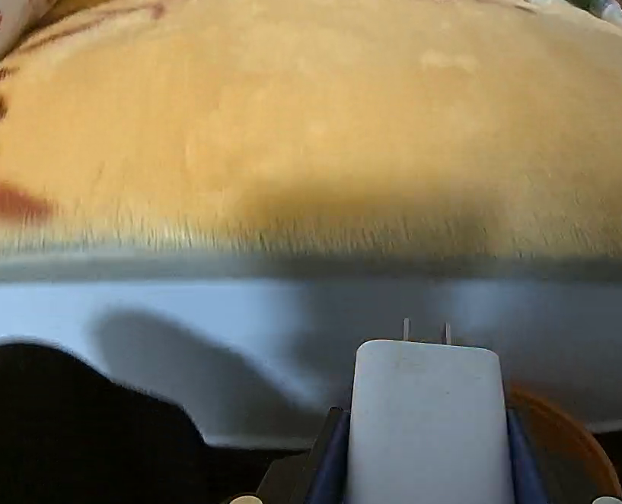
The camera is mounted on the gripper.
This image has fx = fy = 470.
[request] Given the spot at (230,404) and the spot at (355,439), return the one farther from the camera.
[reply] the spot at (230,404)
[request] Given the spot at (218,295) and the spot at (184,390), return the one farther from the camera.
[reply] the spot at (184,390)
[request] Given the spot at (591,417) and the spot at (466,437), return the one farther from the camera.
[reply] the spot at (591,417)
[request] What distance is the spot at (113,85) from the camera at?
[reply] 17.9 centimetres
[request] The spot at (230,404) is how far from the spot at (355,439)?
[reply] 32.2 centimetres
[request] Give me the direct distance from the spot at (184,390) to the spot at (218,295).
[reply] 17.2 centimetres
